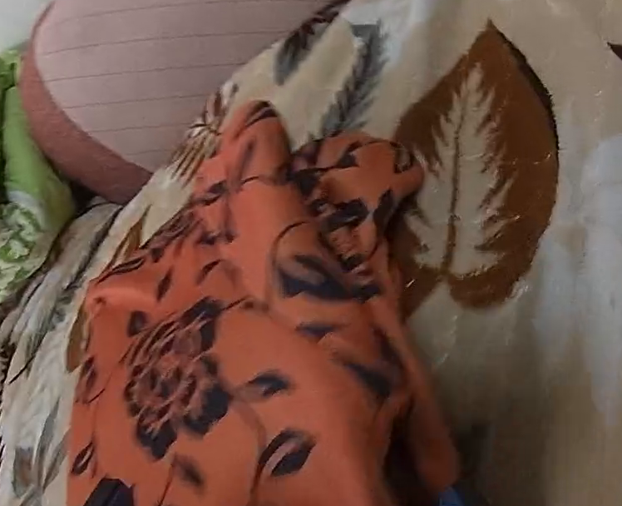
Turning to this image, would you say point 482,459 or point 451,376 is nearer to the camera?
point 482,459

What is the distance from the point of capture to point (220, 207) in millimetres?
243

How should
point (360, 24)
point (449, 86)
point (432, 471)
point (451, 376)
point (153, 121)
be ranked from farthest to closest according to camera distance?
point (153, 121), point (360, 24), point (449, 86), point (451, 376), point (432, 471)

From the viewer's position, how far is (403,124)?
276 mm

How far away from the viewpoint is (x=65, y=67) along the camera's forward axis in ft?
1.746

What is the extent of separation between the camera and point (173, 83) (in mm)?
531

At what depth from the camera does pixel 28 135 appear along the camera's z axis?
62.2 cm

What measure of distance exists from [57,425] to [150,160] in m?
0.320

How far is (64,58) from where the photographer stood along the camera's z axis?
0.530m

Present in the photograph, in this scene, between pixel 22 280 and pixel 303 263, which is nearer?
pixel 303 263

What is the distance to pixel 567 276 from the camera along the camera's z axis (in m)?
0.172

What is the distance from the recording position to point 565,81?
0.211m

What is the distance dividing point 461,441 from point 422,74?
20.3 centimetres

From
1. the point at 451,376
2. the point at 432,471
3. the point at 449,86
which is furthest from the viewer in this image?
the point at 449,86

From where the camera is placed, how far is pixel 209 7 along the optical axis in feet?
1.577

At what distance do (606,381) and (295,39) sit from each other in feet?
1.213

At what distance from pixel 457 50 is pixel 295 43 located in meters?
0.182

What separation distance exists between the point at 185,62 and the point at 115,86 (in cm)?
8.8

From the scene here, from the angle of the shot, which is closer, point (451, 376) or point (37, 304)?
point (451, 376)

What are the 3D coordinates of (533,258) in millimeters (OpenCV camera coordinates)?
(85, -1, 187)

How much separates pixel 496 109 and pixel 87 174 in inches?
20.88

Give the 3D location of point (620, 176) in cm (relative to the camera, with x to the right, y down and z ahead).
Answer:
(11.9, -3.5, 17.3)

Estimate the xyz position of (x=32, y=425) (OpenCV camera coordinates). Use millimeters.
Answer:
(-303, 177, 478)
